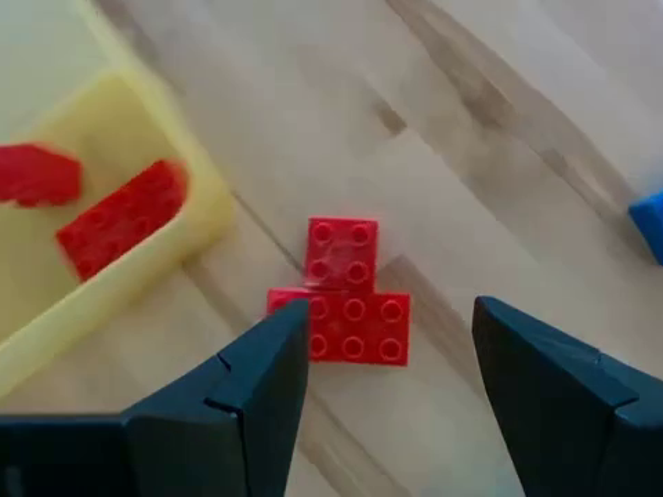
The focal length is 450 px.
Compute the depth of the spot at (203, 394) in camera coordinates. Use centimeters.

6.5 cm from the camera.

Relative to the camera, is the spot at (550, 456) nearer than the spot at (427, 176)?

yes

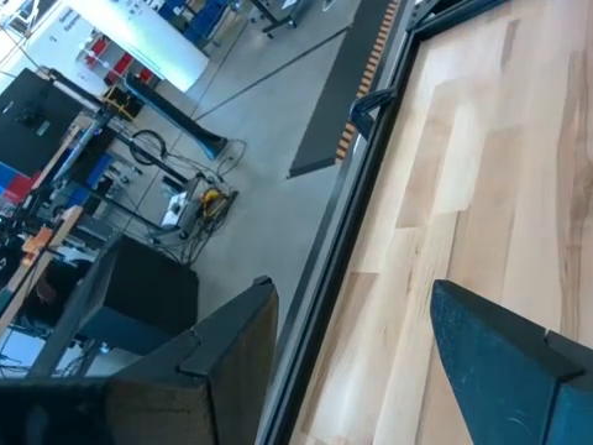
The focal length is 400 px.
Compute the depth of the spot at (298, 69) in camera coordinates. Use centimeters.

337.8 cm from the camera.

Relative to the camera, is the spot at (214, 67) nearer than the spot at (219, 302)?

no

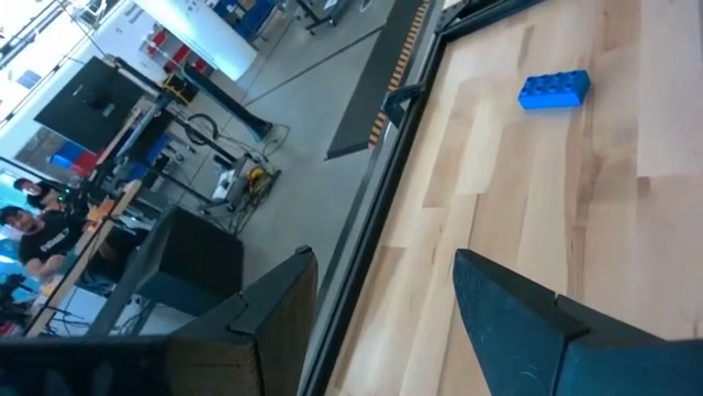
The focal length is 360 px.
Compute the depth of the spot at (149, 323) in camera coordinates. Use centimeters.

259.7 cm from the camera.

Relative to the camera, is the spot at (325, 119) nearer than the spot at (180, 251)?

no

